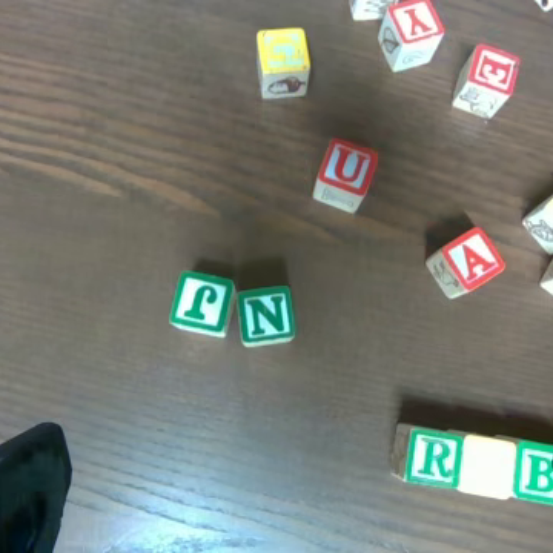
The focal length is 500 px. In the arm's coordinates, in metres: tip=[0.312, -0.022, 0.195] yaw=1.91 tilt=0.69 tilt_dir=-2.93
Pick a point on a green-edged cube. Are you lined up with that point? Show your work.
Green-edged cube: at (268, 327)
Going straight down, the gripper lands at: (266, 413)
Gap right in the image ≈ -0.002 m
Gap up in the image ≈ 0.046 m
Image right, in the arm's axes = (cos(yaw), sin(yaw)) = (cos(1.91), sin(1.91)) = (-0.333, 0.943)
Image up, in the arm's axes = (-sin(yaw), cos(yaw)) = (-0.943, -0.333)
Move = gap right × image right + gap up × image up = -0.002 × (-0.333, 0.943) + 0.046 × (-0.943, -0.333) = (-0.043, -0.017) m
Target = tip + move = (0.312, -0.022) + (-0.043, -0.017) = (0.269, -0.039) m
Distance to move = √((-0.043)² + (-0.017)²) = 0.046 m
Lined up (within 0.02 m)? 0.046 ≥ 0.02, so no
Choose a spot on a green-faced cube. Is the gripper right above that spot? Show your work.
Green-faced cube: at (203, 294)
Going straight down, the gripper lands at: (266, 413)
Gap right in the image ≈ -0.037 m
Gap up in the image ≈ 0.064 m
Image right, in the arm's axes = (cos(yaw), sin(yaw)) = (cos(1.91), sin(1.91)) = (-0.333, 0.943)
Image up, in the arm's axes = (-sin(yaw), cos(yaw)) = (-0.943, -0.333)
Move = gap right × image right + gap up × image up = -0.037 × (-0.333, 0.943) + 0.064 × (-0.943, -0.333) = (-0.048, -0.056) m
Target = tip + move = (0.312, -0.022) + (-0.048, -0.056) = (0.264, -0.078) m
Distance to move = √((-0.048)² + (-0.056)²) = 0.074 m
Lined up (within 0.02 m)? 0.074 ≥ 0.02, so no
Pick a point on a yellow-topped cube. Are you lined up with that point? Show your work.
Yellow-topped cube: at (281, 54)
Going straight down, the gripper lands at: (266, 413)
Gap right in the image ≈ 0.002 m
Gap up in the image ≈ 0.215 m
Image right, in the arm's axes = (cos(yaw), sin(yaw)) = (cos(1.91), sin(1.91)) = (-0.333, 0.943)
Image up, in the arm's axes = (-sin(yaw), cos(yaw)) = (-0.943, -0.333)
Move = gap right × image right + gap up × image up = 0.002 × (-0.333, 0.943) + 0.215 × (-0.943, -0.333) = (-0.203, -0.070) m
Target = tip + move = (0.312, -0.022) + (-0.203, -0.070) = (0.109, -0.092) m
Distance to move = √((-0.203)² + (-0.070)²) = 0.215 m
Lined up (within 0.02 m)? 0.215 ≥ 0.02, so no
